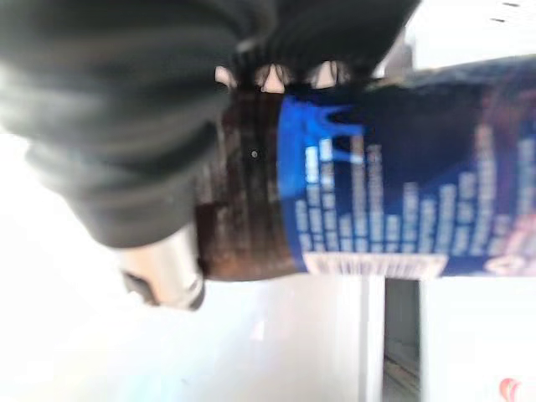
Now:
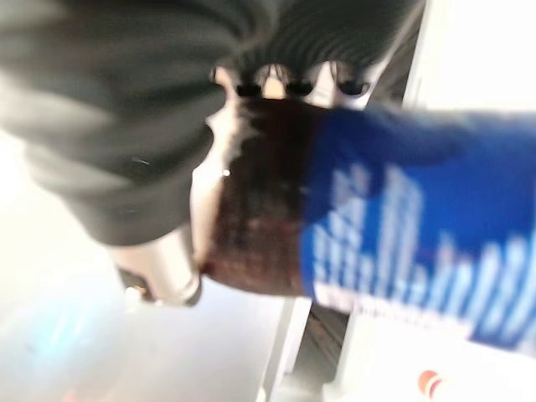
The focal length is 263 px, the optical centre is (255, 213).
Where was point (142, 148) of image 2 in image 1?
on the gripper
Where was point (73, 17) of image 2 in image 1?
on the gripper
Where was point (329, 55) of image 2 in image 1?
on the gripper
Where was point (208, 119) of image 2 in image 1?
on the gripper
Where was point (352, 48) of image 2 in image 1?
on the gripper
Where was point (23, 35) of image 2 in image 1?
on the gripper
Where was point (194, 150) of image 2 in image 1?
on the gripper
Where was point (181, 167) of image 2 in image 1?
on the gripper
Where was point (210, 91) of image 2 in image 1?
on the gripper
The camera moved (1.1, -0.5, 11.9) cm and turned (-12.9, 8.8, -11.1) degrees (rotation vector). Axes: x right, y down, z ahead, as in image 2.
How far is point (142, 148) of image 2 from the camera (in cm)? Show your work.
In image 1: it moves with the camera, so can't triangulate
Depth ~ 5.3 cm
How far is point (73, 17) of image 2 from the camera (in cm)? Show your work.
In image 1: it moves with the camera, so can't triangulate
Depth ~ 3.5 cm
